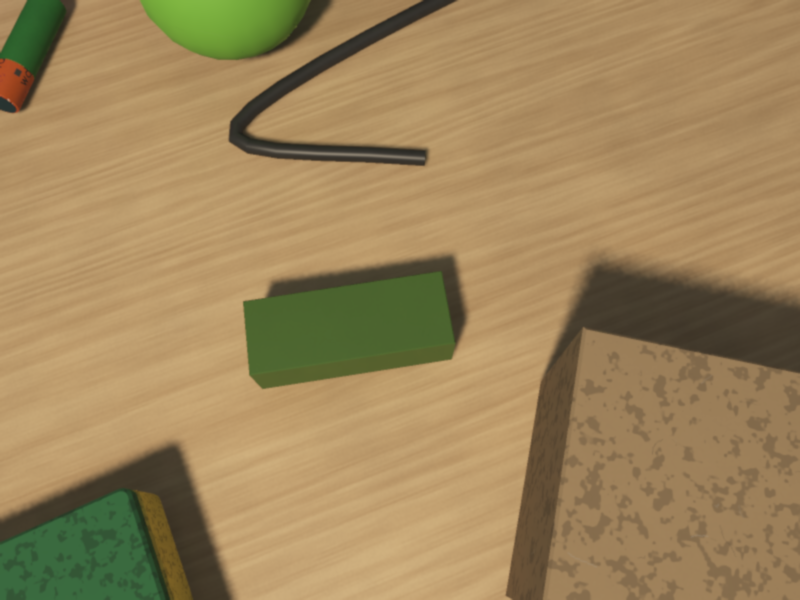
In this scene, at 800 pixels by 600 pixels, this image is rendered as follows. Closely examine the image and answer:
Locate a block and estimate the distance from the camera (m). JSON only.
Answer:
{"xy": [348, 330], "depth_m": 0.228}

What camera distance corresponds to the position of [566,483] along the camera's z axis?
16.8 centimetres

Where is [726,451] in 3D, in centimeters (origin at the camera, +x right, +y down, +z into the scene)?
(7.9, 3.6, 17.0)

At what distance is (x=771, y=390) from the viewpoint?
174 millimetres

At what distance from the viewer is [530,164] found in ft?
0.89

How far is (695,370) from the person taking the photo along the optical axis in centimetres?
17.6

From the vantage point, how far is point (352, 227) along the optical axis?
0.26 metres

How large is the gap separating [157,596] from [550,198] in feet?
0.61

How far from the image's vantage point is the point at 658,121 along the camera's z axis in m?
0.28

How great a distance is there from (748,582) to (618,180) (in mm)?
154

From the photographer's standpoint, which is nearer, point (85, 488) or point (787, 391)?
point (787, 391)

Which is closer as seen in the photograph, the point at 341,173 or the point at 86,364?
the point at 86,364

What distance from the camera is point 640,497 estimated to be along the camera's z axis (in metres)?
0.17

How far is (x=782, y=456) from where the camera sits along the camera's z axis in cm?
16.9

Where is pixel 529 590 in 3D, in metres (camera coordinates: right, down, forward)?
(0.033, 0.074, 0.180)

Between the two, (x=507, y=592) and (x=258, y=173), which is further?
(x=258, y=173)

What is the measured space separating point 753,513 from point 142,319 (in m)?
0.20

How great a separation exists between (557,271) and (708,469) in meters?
0.10
